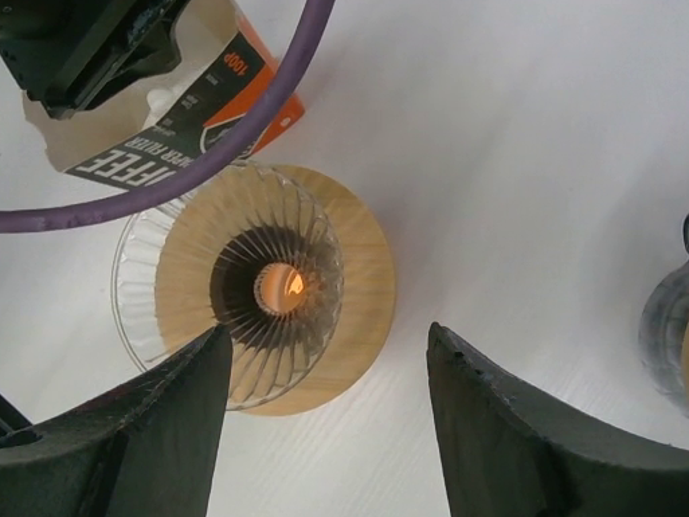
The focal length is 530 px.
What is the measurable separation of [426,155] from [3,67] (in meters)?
0.390

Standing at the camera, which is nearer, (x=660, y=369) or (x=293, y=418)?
(x=660, y=369)

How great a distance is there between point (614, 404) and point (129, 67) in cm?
34.8

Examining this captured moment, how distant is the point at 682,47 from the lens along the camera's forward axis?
13.91 inches

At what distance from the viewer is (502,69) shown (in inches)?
14.85

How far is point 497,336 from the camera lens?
0.359m

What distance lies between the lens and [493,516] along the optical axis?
0.088 metres

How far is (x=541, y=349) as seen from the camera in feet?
1.156

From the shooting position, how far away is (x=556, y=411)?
0.087 metres

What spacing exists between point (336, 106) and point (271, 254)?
7.22 inches

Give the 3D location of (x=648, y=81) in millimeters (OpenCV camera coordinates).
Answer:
(206, -120, 356)

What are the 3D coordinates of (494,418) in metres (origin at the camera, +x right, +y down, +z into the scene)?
(0.025, 0.027, 0.087)

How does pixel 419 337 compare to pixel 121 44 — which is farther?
pixel 419 337

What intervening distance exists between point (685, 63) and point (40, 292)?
518 mm

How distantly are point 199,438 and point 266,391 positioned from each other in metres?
0.125

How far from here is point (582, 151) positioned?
360 millimetres

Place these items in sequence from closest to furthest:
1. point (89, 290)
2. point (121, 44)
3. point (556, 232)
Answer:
1. point (121, 44)
2. point (556, 232)
3. point (89, 290)

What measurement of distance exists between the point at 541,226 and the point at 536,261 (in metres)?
0.024

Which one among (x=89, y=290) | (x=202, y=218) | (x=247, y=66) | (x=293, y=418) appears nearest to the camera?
(x=202, y=218)

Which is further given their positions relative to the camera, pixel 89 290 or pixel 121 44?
pixel 89 290

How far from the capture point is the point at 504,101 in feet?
1.229

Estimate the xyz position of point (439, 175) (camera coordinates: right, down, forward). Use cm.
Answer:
(6.8, -6.0, 37.9)

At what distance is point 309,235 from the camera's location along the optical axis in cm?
24.9
